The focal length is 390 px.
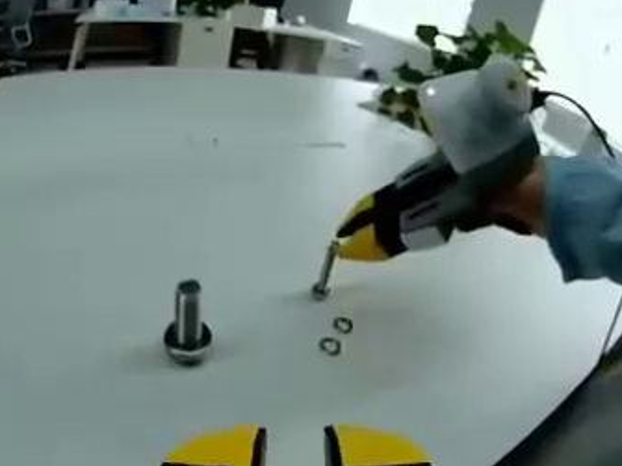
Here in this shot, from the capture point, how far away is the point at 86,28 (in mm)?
2405

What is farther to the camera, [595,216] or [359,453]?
[595,216]

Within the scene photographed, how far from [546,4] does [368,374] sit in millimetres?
2844

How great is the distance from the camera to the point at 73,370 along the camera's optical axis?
24.0 cm

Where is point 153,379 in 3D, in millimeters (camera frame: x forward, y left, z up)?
(256, 115, -107)

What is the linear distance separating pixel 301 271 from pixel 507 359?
0.237 meters

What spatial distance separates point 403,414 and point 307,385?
8.1 centimetres

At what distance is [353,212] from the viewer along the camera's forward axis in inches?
13.81

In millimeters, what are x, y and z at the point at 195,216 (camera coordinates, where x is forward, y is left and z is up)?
(442, 133, 20)

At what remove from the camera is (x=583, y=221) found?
0.733 feet

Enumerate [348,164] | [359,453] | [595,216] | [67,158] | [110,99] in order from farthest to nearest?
1. [110,99]
2. [348,164]
3. [67,158]
4. [595,216]
5. [359,453]

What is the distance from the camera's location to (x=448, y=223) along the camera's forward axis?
0.924 feet

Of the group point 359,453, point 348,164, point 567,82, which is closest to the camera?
point 359,453

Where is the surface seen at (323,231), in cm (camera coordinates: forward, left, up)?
(47.6, -1.6, 0.2)

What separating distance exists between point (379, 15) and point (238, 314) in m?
4.006

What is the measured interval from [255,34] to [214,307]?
4.074 m

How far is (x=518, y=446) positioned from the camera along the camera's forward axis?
269 millimetres

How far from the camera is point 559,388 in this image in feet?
1.091

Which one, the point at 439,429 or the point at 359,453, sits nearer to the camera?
the point at 359,453

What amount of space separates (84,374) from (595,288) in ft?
2.353

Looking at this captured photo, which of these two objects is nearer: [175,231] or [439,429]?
[439,429]

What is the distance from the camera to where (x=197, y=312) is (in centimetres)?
25.9

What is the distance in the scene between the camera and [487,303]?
1.409 feet
